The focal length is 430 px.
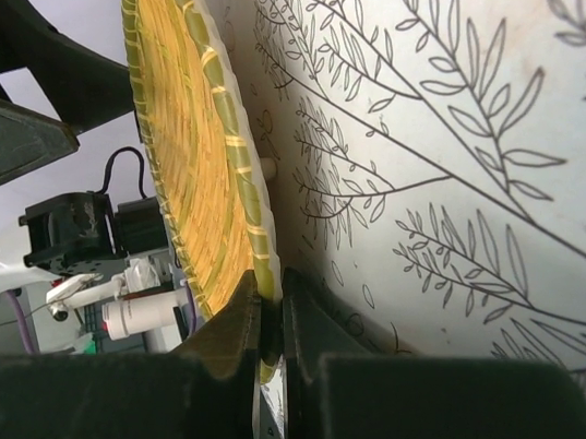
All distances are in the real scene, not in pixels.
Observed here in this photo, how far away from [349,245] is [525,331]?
0.165 feet

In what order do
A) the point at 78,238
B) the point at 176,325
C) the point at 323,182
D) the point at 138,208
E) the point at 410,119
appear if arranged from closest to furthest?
1. the point at 410,119
2. the point at 323,182
3. the point at 78,238
4. the point at 138,208
5. the point at 176,325

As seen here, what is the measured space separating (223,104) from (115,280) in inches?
60.17

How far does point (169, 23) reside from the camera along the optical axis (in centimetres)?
16.5

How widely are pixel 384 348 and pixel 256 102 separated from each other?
9.2 cm

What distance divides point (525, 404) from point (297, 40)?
9.9 cm

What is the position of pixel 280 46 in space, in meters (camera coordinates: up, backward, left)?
(0.048, -0.119, 0.003)

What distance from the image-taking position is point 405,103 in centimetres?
7.6

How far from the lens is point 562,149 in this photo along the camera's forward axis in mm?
51

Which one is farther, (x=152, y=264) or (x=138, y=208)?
(x=152, y=264)

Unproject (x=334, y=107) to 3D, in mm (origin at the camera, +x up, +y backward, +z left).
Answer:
(26, -99, -9)

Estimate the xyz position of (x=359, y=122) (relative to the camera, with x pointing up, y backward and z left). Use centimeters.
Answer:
(2.0, -9.1, -1.4)

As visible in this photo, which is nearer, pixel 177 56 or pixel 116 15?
pixel 177 56

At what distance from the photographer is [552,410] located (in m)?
0.032

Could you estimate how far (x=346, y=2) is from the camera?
3.36 inches

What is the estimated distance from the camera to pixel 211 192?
0.198 metres

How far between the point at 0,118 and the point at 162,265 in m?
0.919

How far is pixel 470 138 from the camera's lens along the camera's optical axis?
0.064 m

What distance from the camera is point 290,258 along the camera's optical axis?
0.152 m

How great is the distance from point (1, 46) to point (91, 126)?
0.219 feet

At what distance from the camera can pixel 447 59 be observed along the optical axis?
64mm

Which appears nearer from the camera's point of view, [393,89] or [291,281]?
[393,89]

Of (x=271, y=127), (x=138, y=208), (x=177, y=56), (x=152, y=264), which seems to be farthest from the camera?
(x=152, y=264)
